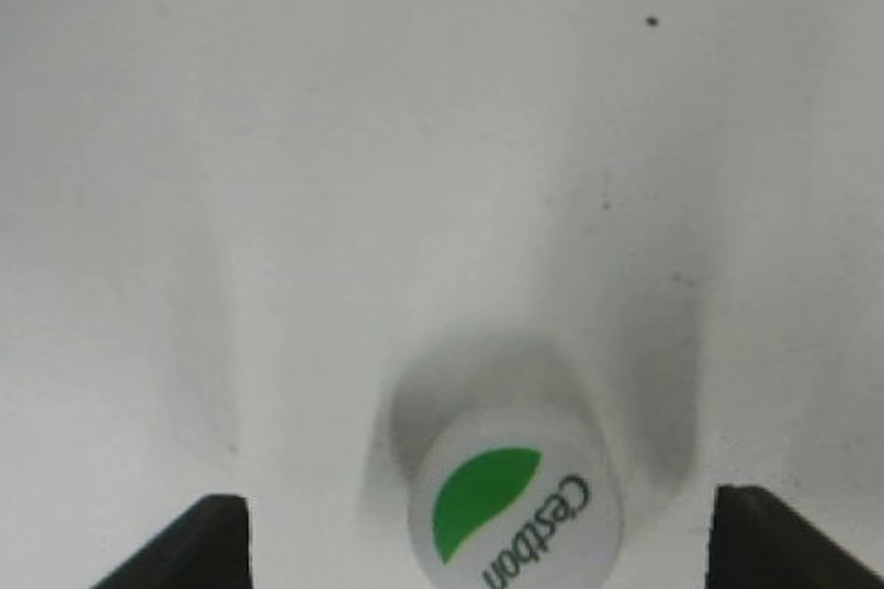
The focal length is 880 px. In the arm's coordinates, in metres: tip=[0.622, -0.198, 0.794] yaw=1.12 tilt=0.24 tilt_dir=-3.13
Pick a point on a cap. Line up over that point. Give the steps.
Cap: at (514, 520)
Going straight down, the gripper lands at: (485, 543)
Offset right in the image ≈ 0.004 m
Offset up in the image ≈ 0.003 m
Image right, in the arm's axes = (cos(yaw), sin(yaw)) = (cos(1.12), sin(1.12)) = (0.436, 0.900)
Image up, in the arm's axes = (-sin(yaw), cos(yaw)) = (-0.900, 0.436)
Move = offset right · image right + offset up · image up = 0.004 · (0.436, 0.900) + 0.003 · (-0.900, 0.436) = (-0.001, 0.005) m
Goal = tip + move = (0.622, -0.198) + (-0.001, 0.005) = (0.621, -0.193) m
Length of the move = √((-0.001)² + 0.005²) = 0.005 m
Already lined up (within 0.02 m)? 0.005 < 0.02, so yes
